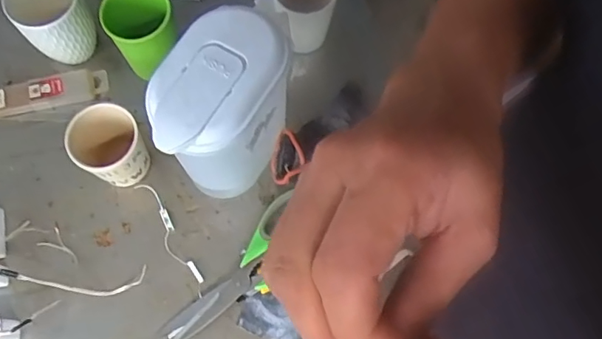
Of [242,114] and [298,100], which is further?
[298,100]

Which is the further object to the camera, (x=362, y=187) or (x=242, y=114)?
(x=242, y=114)

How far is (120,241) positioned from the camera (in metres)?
0.575

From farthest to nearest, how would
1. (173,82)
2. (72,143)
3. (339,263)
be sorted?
(72,143) → (173,82) → (339,263)

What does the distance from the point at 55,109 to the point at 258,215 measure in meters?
0.277

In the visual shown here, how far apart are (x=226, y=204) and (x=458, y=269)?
1.360 feet

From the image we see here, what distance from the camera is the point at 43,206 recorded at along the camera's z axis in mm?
596

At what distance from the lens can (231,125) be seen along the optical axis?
0.432 meters

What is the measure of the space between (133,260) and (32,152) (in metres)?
0.190

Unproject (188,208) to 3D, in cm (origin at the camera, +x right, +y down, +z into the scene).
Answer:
(-12.6, 4.4, 58.9)

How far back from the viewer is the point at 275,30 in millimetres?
460

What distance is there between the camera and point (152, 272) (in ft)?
1.859

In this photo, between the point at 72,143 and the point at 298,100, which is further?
the point at 298,100

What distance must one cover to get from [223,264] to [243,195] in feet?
0.258

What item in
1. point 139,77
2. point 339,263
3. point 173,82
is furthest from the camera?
point 139,77

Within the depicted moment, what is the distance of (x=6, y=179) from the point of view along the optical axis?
61.5cm

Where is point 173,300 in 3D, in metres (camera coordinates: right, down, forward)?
(-0.137, 0.140, 0.563)

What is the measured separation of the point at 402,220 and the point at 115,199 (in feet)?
1.601

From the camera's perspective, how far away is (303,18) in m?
0.574

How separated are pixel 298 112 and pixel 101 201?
0.249 m

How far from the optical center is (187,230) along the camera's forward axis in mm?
584

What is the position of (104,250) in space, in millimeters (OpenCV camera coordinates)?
(-215, 89, 573)

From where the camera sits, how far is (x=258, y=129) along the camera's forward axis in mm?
484
